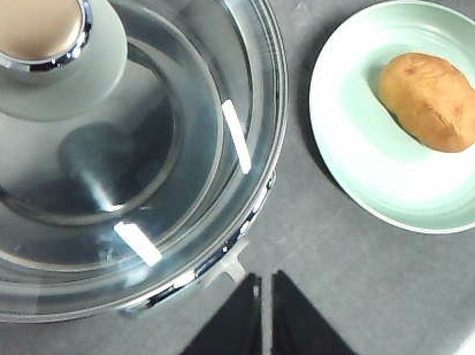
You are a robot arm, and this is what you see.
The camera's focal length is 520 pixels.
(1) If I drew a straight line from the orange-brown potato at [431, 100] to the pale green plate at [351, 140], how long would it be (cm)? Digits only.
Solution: 7.3
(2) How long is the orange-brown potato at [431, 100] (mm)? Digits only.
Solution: 95
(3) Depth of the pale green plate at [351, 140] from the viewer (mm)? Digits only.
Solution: 448
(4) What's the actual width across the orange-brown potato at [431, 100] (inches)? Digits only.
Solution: 2.6
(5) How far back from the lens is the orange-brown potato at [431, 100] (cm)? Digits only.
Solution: 42.0
